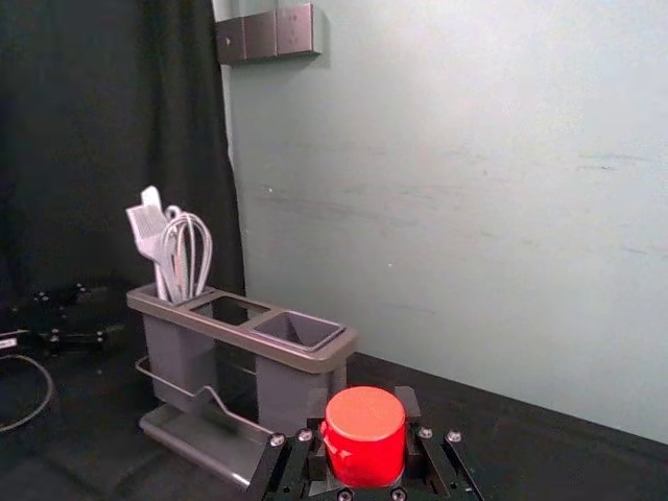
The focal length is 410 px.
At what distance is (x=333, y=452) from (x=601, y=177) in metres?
0.700

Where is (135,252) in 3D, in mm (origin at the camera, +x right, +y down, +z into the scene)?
(-463, 1, 957)

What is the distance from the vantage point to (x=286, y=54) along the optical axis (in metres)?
0.851

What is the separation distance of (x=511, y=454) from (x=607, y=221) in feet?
1.445

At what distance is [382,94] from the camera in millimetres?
802

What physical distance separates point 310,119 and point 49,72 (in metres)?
0.502

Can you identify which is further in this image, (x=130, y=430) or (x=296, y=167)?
(x=296, y=167)

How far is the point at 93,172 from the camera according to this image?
855 millimetres

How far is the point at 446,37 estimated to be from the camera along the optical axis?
71.9 cm

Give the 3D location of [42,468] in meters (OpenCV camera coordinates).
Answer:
(-0.281, 0.210, 0.394)

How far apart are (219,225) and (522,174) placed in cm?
69.9

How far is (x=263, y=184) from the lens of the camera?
3.320 feet

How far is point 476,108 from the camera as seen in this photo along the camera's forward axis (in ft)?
2.371

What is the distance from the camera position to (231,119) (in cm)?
101.2

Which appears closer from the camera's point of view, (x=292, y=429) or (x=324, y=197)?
(x=292, y=429)

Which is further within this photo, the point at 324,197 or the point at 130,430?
the point at 324,197

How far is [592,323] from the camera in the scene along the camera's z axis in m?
0.713

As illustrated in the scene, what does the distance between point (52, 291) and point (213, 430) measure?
25.5 cm

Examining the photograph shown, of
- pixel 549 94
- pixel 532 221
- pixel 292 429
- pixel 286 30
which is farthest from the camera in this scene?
pixel 286 30

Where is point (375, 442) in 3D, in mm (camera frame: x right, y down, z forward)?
(13, 59, 126)

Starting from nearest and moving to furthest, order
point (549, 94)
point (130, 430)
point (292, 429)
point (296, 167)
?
point (292, 429), point (130, 430), point (549, 94), point (296, 167)

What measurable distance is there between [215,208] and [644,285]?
2.935 ft

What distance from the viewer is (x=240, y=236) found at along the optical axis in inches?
42.64
